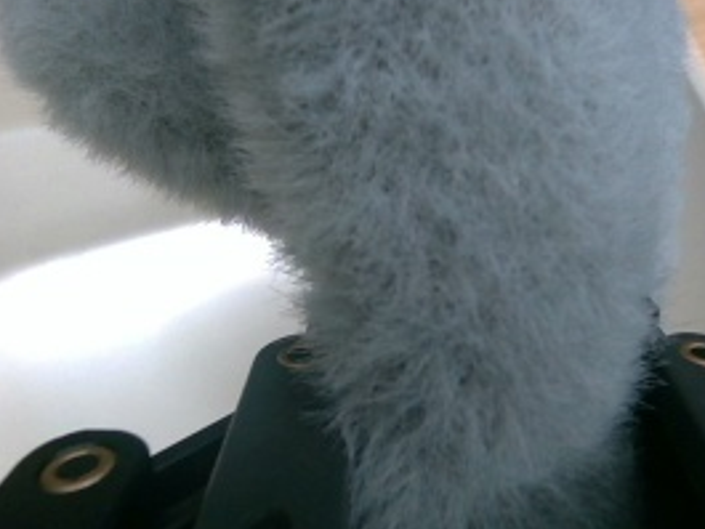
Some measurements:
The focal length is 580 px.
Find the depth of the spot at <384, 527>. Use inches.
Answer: It's about 2.5 in away.
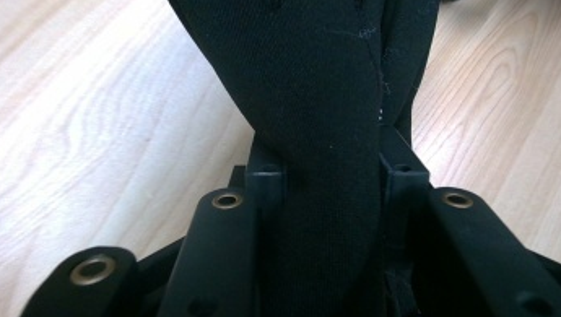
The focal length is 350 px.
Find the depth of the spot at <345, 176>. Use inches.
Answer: It's about 3.4 in away.
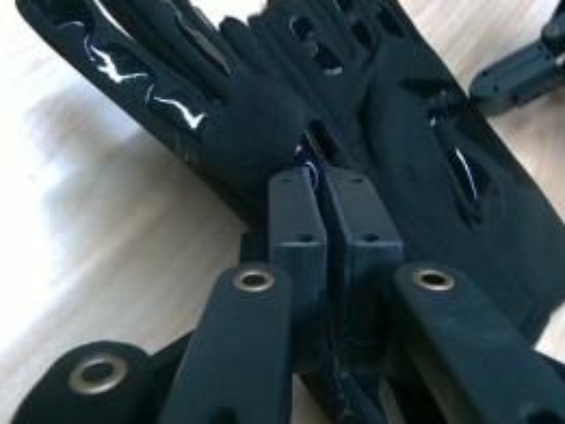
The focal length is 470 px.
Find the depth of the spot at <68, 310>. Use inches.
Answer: It's about 5.4 in away.
